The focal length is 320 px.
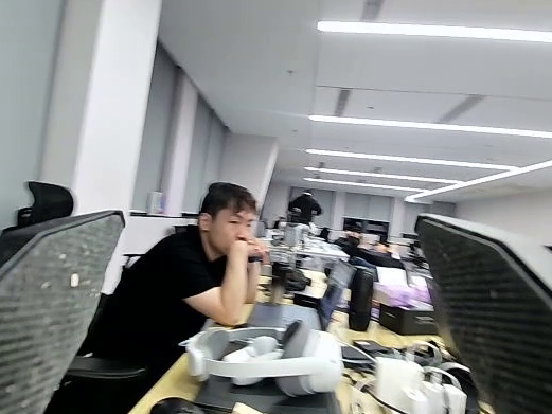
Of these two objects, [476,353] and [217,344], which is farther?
[217,344]

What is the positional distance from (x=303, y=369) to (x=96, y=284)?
22.39 inches

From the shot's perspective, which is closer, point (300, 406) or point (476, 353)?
point (476, 353)

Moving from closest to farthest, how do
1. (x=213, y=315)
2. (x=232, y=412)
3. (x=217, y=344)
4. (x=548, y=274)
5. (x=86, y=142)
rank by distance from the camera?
1. (x=548, y=274)
2. (x=232, y=412)
3. (x=217, y=344)
4. (x=213, y=315)
5. (x=86, y=142)

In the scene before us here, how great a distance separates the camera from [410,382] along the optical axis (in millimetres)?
577

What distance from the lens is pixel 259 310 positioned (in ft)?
3.653

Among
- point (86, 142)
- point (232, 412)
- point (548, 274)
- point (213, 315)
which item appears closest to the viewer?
point (548, 274)

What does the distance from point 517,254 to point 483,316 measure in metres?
0.014

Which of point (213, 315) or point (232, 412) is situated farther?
point (213, 315)

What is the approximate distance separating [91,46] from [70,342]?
5.501ft

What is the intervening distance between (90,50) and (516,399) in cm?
172.0

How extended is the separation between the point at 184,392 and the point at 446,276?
64.3 centimetres

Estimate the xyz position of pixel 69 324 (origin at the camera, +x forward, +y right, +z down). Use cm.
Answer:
(6.6, -4.3, 2.5)

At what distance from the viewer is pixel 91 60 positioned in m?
1.382

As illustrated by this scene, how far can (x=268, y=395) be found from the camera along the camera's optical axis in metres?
0.577

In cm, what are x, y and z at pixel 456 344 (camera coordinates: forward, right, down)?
(7.4, 4.1, 3.2)

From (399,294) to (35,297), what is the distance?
51.06 inches

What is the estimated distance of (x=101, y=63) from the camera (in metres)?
1.433

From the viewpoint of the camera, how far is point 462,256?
0.230ft

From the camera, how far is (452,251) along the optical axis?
74 mm

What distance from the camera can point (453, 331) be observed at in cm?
7.4

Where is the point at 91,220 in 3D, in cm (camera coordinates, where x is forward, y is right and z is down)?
(7.4, -4.3, 0.3)

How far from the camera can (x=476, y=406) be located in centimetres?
65.1
